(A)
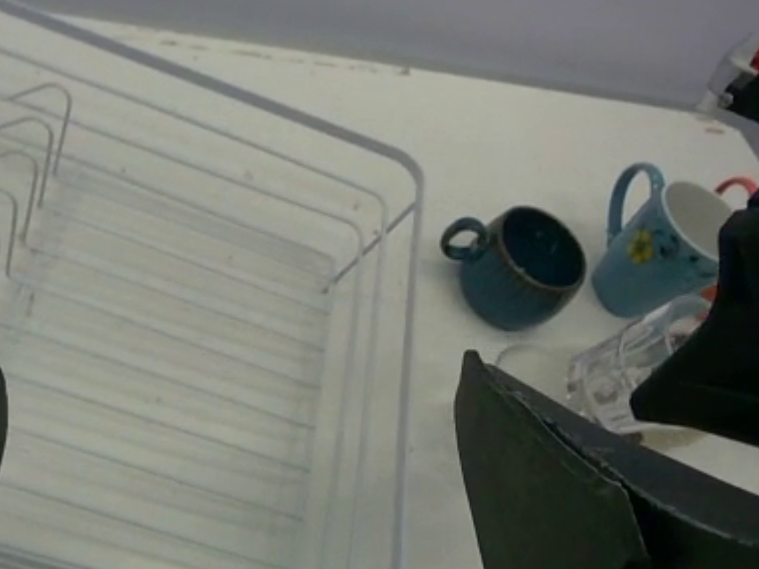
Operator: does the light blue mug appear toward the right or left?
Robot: Right.
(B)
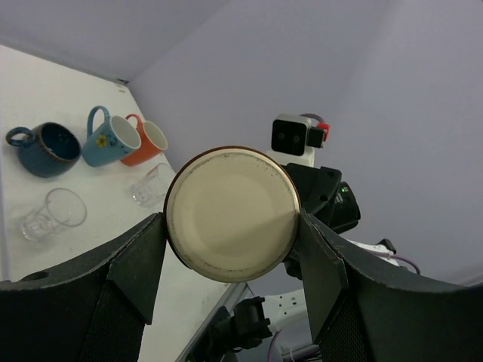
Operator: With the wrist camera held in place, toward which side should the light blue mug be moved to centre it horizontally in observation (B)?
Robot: Right.
